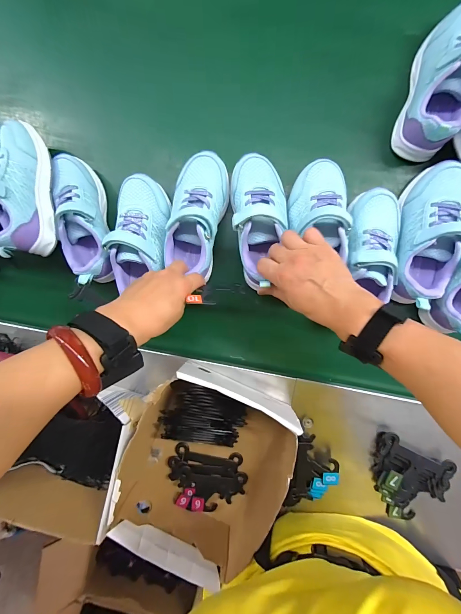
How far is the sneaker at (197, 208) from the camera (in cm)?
37.9
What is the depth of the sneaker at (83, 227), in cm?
40.5
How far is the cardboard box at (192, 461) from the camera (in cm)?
38.8
